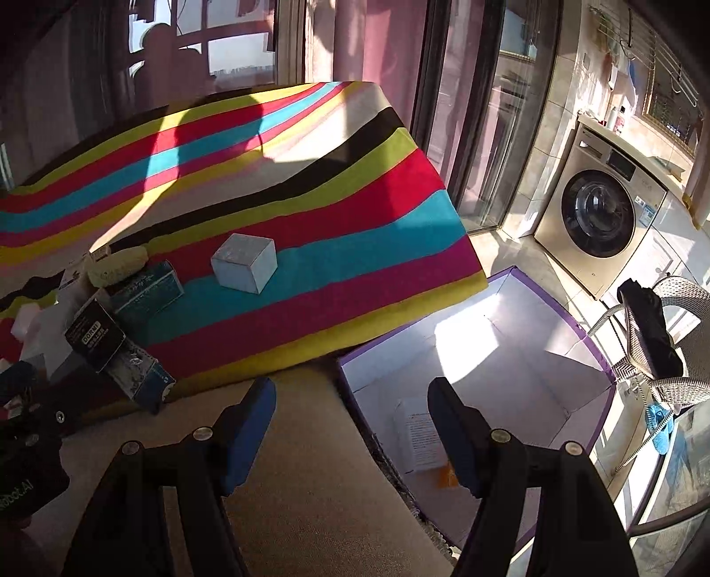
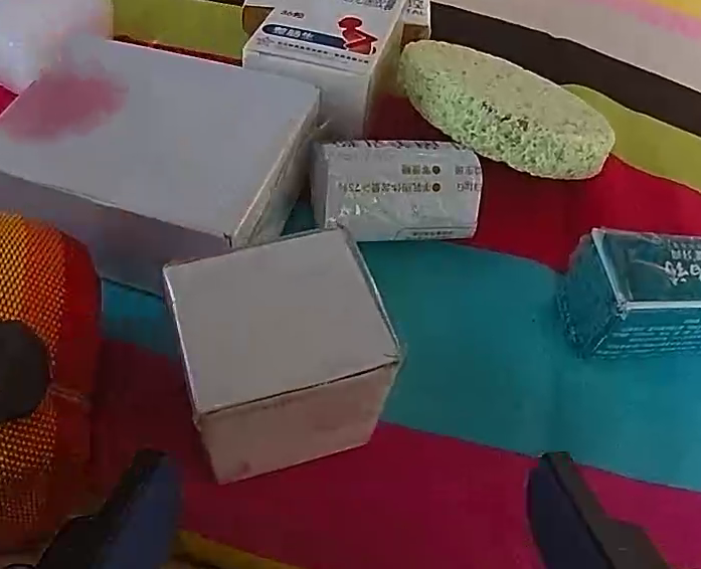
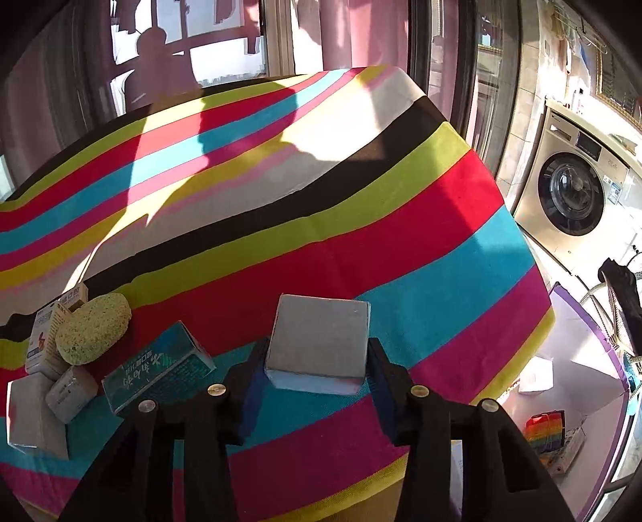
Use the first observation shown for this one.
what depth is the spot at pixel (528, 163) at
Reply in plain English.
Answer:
The z-distance from the camera to the spot at pixel (528, 163) is 107.5 cm.
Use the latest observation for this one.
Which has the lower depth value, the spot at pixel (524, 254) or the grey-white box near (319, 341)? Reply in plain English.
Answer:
The spot at pixel (524, 254) and the grey-white box near (319, 341) differ in depth, and the closer of them is the grey-white box near (319, 341).
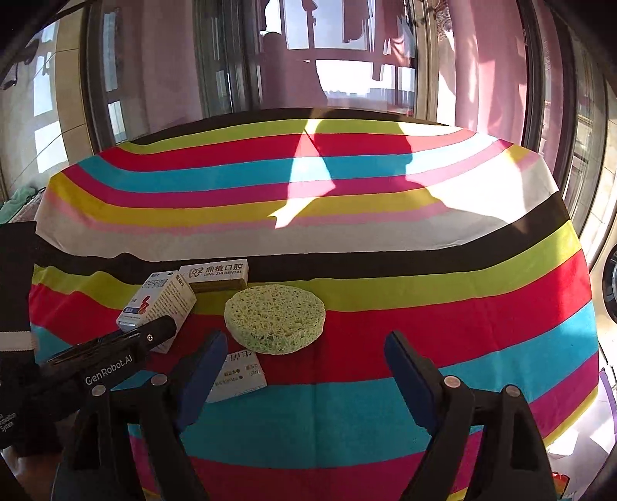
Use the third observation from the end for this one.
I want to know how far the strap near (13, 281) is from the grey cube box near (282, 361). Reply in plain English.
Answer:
The distance of the strap near (13, 281) from the grey cube box near (282, 361) is about 5.9 cm.
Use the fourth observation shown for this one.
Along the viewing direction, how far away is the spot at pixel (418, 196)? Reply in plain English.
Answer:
From the lens, the spot at pixel (418, 196) is about 32.7 cm away.
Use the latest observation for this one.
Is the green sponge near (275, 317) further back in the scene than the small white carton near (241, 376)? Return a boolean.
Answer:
True
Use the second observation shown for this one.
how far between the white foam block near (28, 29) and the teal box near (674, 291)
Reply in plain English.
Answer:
The distance from the white foam block near (28, 29) to the teal box near (674, 291) is 23.3 cm.
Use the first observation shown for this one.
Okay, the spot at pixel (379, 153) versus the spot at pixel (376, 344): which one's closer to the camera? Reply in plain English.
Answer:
Looking at the spot at pixel (379, 153) and the spot at pixel (376, 344), the camera sits closer to the spot at pixel (376, 344).
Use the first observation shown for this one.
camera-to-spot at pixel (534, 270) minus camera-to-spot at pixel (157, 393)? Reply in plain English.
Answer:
The depth of the spot at pixel (534, 270) minus the depth of the spot at pixel (157, 393) comes out to 110.1 cm.
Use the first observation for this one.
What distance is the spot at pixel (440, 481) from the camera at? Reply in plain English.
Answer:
The spot at pixel (440, 481) has a depth from the camera of 25.1 cm.
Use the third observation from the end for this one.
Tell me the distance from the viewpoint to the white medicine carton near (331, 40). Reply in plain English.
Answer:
The depth of the white medicine carton near (331, 40) is 18.1 cm.
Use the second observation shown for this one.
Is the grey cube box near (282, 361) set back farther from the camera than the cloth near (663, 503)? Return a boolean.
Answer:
False
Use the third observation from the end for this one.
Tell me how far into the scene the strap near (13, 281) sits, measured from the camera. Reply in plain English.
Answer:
Along the camera's viewing axis, the strap near (13, 281) is 11.5 cm out.
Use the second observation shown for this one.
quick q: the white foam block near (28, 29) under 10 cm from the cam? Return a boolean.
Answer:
False
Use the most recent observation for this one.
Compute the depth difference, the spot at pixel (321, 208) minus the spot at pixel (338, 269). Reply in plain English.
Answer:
With the spot at pixel (338, 269) set to zero depth, the spot at pixel (321, 208) sits at 8.9 cm.
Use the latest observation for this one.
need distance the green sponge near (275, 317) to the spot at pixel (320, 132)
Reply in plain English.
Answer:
The distance separating the green sponge near (275, 317) and the spot at pixel (320, 132) is roughly 39.4 cm.
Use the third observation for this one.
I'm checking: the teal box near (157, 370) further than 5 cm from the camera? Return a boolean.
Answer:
True
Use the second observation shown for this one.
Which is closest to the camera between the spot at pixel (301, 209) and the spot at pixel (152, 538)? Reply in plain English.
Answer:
Between the spot at pixel (301, 209) and the spot at pixel (152, 538), the lens is nearest to the spot at pixel (152, 538).
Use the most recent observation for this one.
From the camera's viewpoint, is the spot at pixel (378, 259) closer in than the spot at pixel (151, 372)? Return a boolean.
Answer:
False
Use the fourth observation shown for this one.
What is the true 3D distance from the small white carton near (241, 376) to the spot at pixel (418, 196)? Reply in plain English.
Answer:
Going straight from the small white carton near (241, 376) to the spot at pixel (418, 196) covers 34.1 cm.
